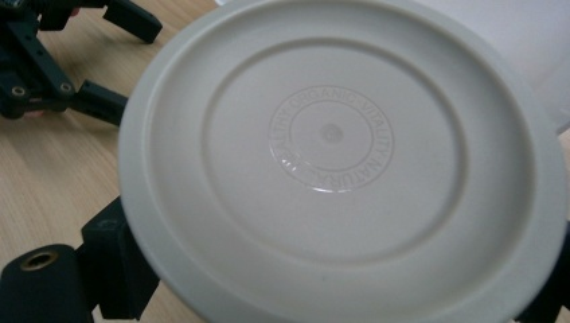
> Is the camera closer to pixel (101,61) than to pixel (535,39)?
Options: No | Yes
No
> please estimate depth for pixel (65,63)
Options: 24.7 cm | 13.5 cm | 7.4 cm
24.7 cm
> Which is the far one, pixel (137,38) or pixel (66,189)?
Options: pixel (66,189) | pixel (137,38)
pixel (137,38)
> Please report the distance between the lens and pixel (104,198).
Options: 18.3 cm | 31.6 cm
18.3 cm
